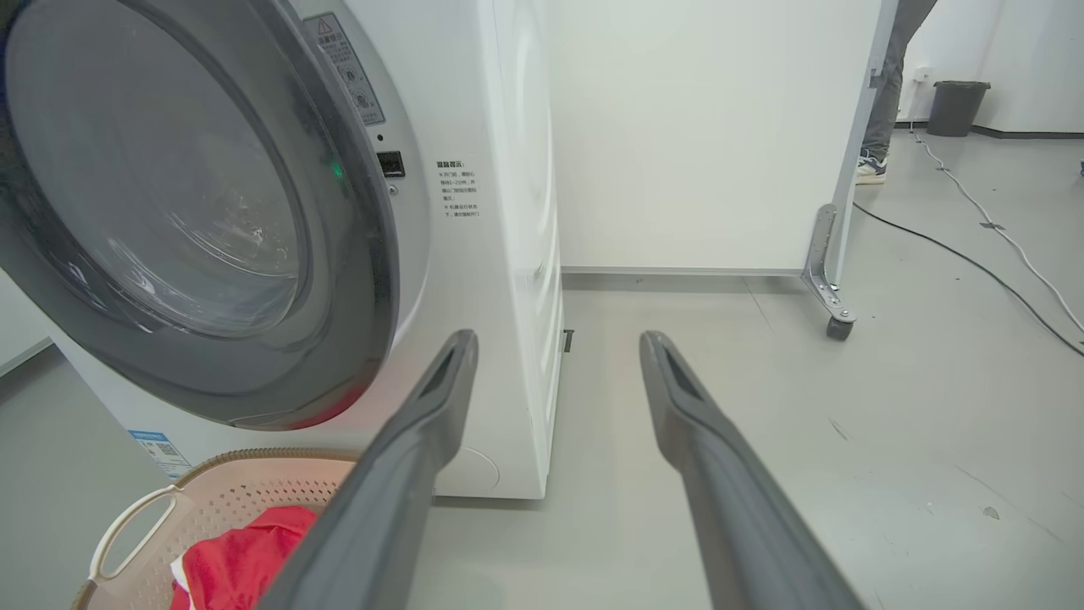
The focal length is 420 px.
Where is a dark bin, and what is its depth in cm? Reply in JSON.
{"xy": [958, 98], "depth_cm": 225.7}
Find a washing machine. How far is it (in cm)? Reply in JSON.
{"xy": [223, 327], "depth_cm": 43.0}
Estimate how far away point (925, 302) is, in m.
0.943
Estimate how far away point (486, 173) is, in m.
0.323
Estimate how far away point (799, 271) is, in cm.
95.5
